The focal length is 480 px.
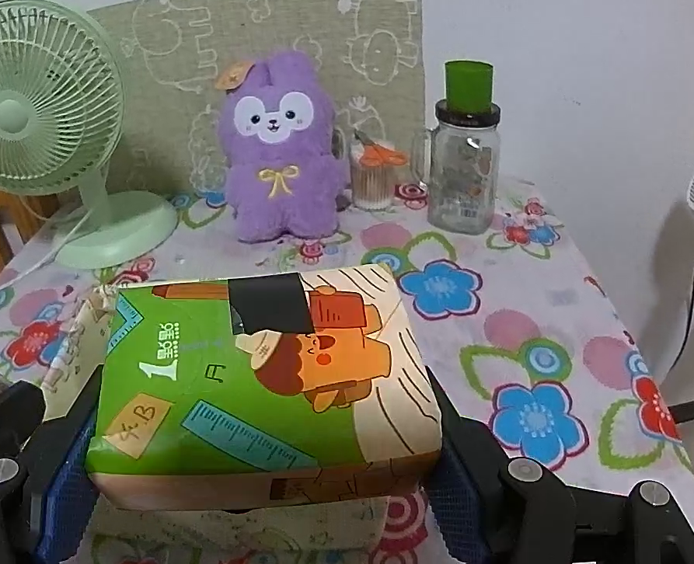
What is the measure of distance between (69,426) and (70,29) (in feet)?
1.335

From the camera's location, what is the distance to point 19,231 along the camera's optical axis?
629 mm

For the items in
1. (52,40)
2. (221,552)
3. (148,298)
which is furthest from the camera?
(52,40)

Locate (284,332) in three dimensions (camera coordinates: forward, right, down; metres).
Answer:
(0.102, -0.013, 0.011)

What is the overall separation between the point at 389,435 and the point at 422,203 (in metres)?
0.534

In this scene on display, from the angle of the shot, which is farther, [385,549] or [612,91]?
[612,91]

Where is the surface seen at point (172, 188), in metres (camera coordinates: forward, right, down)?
(0.650, -0.251, -0.135)

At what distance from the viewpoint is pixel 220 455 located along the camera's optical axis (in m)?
0.083

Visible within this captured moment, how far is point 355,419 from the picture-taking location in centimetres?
8.9

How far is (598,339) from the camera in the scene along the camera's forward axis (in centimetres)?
39.5

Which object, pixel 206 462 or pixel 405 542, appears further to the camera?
pixel 405 542

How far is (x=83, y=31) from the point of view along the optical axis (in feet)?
1.108

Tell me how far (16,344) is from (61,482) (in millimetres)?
434

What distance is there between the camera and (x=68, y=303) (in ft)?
1.482

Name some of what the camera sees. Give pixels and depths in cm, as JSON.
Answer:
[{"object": "tissue pack", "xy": [267, 388], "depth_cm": 9.2}]

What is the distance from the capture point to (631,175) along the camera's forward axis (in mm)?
650

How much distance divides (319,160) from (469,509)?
1.569ft

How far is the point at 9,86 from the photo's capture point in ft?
1.083
